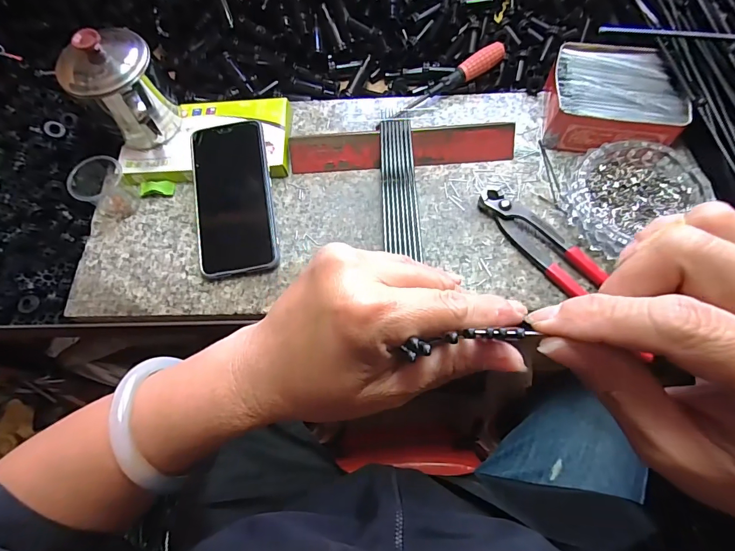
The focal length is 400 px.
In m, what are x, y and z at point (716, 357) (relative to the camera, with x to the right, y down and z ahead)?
(0.094, 0.022, 0.109)

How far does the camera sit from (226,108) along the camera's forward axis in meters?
0.445

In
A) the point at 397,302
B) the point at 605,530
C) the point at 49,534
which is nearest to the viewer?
the point at 397,302

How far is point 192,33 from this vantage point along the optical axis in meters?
0.515

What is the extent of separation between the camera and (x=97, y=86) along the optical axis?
38.4 cm

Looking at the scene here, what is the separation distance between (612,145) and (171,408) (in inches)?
16.75

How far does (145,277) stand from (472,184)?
0.338m

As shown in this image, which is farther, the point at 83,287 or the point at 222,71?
the point at 222,71

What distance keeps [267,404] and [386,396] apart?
52mm

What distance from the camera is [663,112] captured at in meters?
0.377

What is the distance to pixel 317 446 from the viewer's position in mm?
452

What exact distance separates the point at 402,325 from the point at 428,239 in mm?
255

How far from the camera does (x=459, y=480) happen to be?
419mm

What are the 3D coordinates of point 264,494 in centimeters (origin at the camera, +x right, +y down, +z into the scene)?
(-11.1, 23.7, 43.7)

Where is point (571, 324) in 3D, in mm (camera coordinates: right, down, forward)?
(66, 16, 131)

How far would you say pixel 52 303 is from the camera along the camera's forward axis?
39.8 centimetres

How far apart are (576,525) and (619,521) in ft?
0.133

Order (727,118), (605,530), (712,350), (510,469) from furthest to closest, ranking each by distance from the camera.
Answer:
1. (510,469)
2. (605,530)
3. (727,118)
4. (712,350)

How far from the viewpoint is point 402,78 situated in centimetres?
48.9

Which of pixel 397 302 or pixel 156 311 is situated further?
pixel 156 311

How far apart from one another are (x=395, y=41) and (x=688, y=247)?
1.520 feet

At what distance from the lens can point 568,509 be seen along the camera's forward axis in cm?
41.8

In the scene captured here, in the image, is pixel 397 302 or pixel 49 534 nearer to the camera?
pixel 397 302
